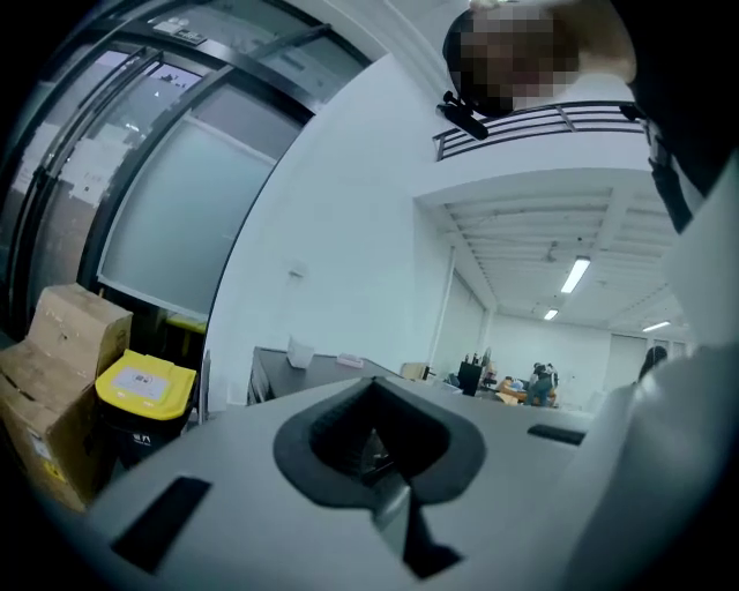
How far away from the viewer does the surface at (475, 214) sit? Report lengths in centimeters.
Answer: 180
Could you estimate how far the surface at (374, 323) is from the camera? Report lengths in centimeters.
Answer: 142
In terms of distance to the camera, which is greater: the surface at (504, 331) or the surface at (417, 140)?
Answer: surface at (504, 331)
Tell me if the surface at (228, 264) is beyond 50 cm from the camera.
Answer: Yes.
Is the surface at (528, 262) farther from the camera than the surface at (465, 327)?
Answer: No.
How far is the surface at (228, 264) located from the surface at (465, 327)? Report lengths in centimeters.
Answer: 412
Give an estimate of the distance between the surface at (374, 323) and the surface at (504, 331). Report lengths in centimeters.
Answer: 549
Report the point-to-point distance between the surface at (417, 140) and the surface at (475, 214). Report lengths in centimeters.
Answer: 111
